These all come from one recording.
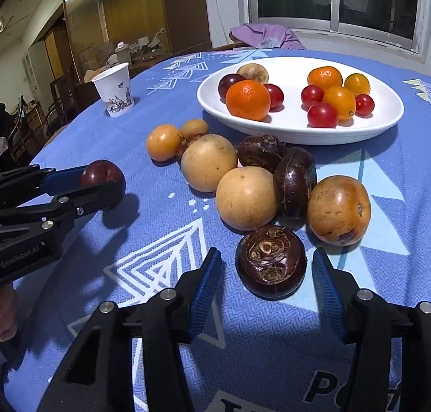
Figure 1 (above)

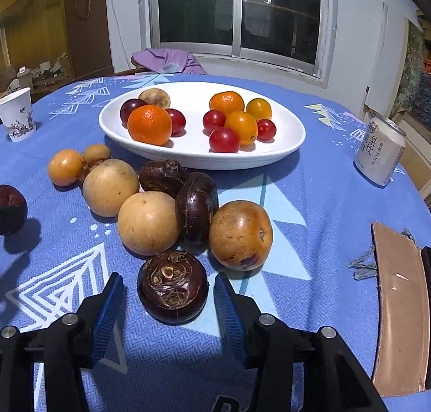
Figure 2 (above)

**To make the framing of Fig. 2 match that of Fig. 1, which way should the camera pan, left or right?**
left

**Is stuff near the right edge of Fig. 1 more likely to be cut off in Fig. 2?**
no

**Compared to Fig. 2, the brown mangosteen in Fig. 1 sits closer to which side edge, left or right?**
right

